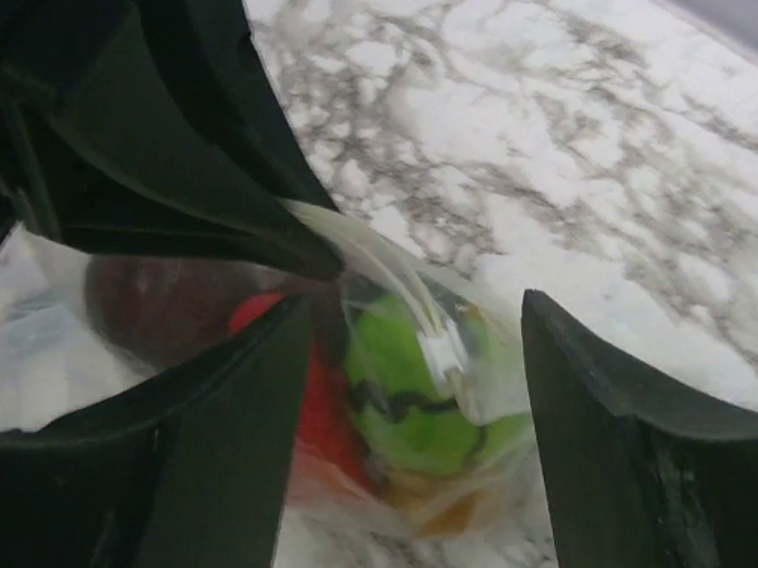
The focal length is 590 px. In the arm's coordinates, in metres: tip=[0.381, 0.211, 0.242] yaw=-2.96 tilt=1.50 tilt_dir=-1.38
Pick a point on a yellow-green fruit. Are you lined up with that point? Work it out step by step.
Yellow-green fruit: at (415, 429)
Going straight down, the gripper lands at: (414, 304)
Offset right in the image ≈ -0.009 m
Offset up in the image ≈ -0.005 m
Image right, in the arm's axes = (cos(yaw), sin(yaw)) = (cos(-2.96), sin(-2.96)) = (-0.984, -0.181)
Image up, in the arm's axes = (-sin(yaw), cos(yaw)) = (0.181, -0.984)
Move = offset right · image right + offset up · image up = -0.009 · (-0.984, -0.181) + (-0.005) · (0.181, -0.984) = (0.008, 0.007) m
Target = tip + move = (0.381, 0.211) + (0.008, 0.007) = (0.389, 0.218) m
Distance to move = √(0.008² + 0.007²) = 0.011 m
Lined up (within 0.02 m)? 0.011 < 0.02, so yes
